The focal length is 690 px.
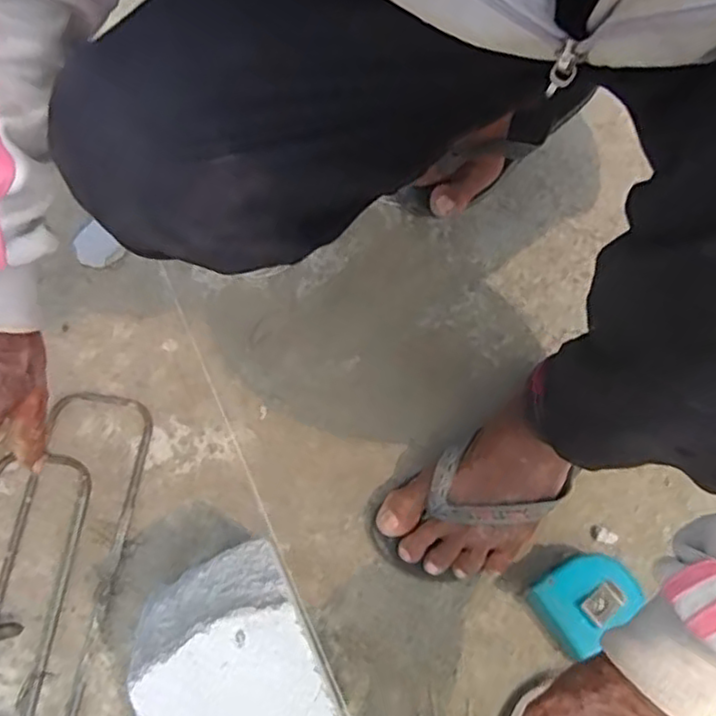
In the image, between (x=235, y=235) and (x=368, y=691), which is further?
(x=368, y=691)

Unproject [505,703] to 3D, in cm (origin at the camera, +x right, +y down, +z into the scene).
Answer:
(11.8, 27.8, 54.2)

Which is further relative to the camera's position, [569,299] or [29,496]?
[569,299]

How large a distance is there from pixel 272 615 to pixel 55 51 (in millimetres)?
343

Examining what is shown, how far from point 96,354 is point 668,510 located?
1.768 ft

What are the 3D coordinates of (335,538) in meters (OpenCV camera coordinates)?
(-0.020, 0.156, 0.583)

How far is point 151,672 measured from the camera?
1.164ft

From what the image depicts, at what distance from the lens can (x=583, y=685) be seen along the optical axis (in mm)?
357

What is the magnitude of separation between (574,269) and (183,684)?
52.9 cm

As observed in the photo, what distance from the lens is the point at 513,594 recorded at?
1.858ft

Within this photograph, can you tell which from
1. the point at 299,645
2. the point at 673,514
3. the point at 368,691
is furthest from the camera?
the point at 673,514

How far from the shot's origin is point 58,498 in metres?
0.577

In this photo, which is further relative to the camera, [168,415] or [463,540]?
[168,415]

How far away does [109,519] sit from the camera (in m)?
0.572

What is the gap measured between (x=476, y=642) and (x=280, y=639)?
250 mm

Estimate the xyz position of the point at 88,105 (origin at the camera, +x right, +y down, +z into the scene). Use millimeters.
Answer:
(-128, -119, 326)

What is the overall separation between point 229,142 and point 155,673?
0.279 m

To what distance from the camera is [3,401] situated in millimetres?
447

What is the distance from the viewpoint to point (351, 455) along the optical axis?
0.612 m

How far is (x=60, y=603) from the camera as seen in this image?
548mm

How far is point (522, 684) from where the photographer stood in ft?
1.802

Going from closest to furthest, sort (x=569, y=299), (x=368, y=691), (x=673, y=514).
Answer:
1. (x=368, y=691)
2. (x=673, y=514)
3. (x=569, y=299)

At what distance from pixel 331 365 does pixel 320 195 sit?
0.891 feet
